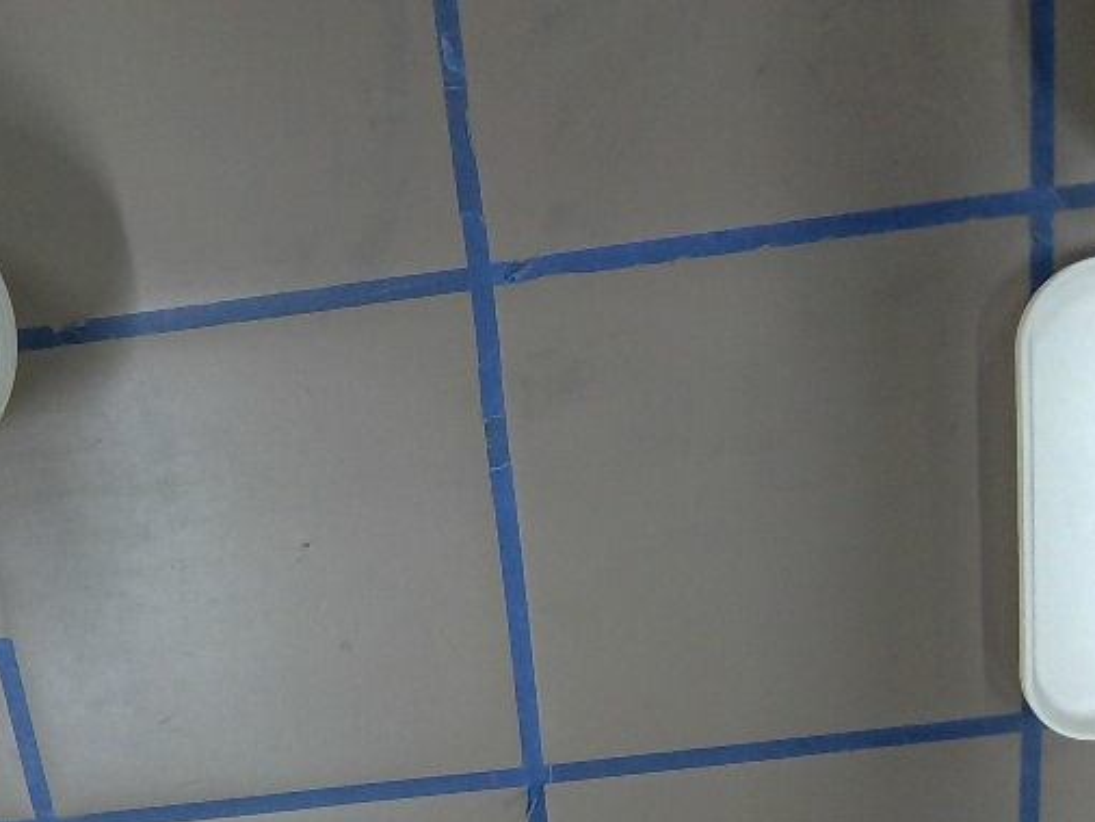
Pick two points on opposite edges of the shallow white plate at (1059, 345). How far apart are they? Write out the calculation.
Actual size ≈ 21.1 cm
Opposite edges: (1061, 271), (1061, 732)
Size in pixels = 732 - 271 = 461 px
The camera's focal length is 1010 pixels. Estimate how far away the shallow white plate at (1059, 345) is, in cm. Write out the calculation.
Distance from the camera = focal length · actual size / size in pixels = 1010 · 21.1 / 461 = 46.2 cm
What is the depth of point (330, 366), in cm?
44.5
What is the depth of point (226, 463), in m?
0.457
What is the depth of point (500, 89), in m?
0.415
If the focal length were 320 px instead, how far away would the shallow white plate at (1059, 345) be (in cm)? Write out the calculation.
Distance from the camera = focal length · actual size / size in pixels = 320 · 21.1 / 461 = 14.6 cm
